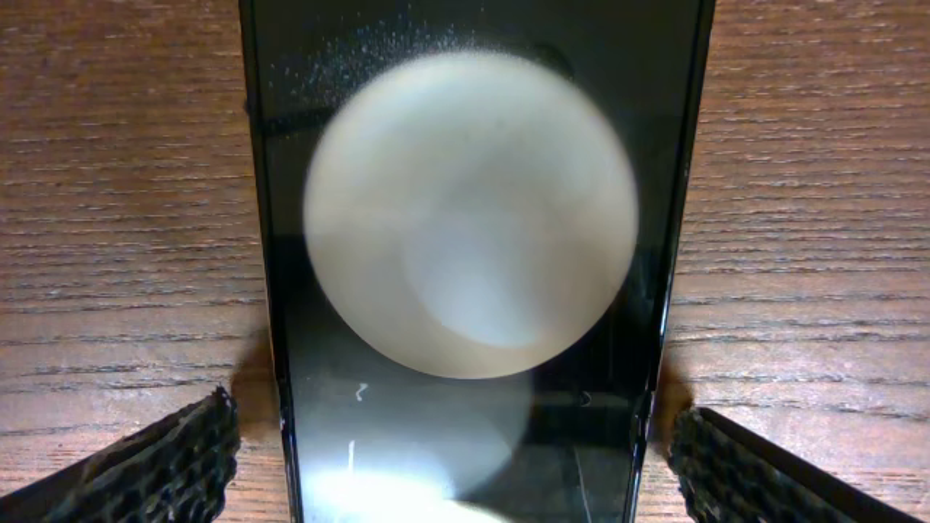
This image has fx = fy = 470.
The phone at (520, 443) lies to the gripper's right.
